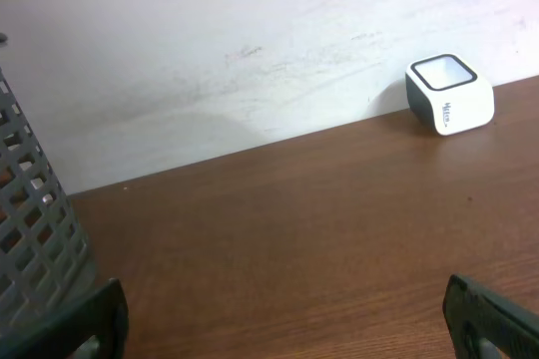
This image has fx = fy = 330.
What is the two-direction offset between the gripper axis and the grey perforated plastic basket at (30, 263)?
left by 24.8 centimeters and down by 13.6 centimeters

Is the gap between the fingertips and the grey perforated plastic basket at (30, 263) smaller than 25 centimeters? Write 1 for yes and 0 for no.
0

